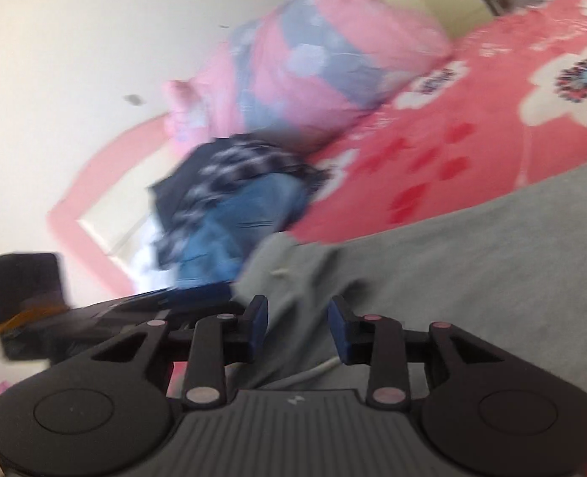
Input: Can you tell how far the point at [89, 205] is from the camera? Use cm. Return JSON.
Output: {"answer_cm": 113.8}
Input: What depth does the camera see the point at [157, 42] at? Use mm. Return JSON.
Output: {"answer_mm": 1421}
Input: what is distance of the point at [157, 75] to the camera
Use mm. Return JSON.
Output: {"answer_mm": 1397}
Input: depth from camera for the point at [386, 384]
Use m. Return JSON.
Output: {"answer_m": 0.063}
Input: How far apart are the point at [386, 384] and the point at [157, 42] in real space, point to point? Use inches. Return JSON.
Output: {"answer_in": 76.7}
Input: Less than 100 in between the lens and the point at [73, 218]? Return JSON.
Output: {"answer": true}
